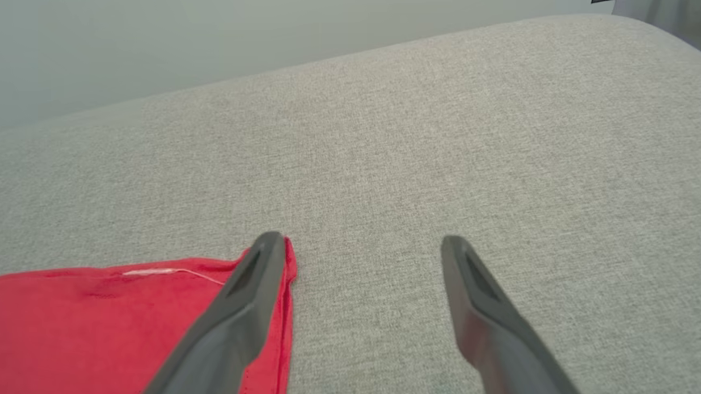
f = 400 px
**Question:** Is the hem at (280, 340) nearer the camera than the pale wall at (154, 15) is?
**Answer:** Yes.

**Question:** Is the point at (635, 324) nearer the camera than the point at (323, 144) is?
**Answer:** Yes.

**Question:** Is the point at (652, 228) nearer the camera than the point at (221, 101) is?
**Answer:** Yes.

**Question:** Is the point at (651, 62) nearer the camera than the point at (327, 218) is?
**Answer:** No.

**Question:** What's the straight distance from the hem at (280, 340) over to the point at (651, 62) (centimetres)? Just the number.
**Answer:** 33.3

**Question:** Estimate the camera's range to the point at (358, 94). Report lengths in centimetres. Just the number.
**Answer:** 30.9

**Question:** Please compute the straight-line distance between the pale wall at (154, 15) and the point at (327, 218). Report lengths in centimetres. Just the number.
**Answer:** 46.1

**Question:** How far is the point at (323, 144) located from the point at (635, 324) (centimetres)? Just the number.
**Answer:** 19.5

